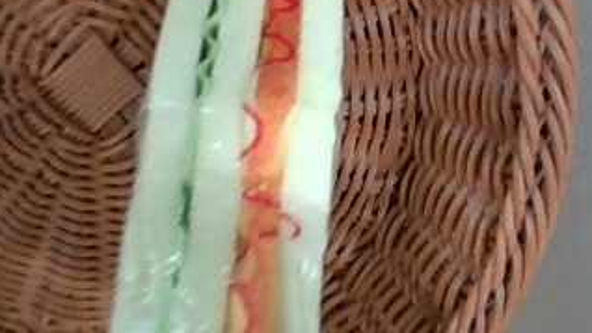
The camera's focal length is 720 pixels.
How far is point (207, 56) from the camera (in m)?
0.19
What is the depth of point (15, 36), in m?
0.25
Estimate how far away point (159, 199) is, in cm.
17.3
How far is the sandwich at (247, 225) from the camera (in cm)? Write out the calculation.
True size ≈ 4.9 cm
Edge pixels: (126, 218), (329, 231)
Size in the image = sqrt((329 - 126)^2 + (231 - 218)^2) = 203 px
Depth = focal length * true size / size in the image = 720 * 4.9 / 203 = 17.4 cm
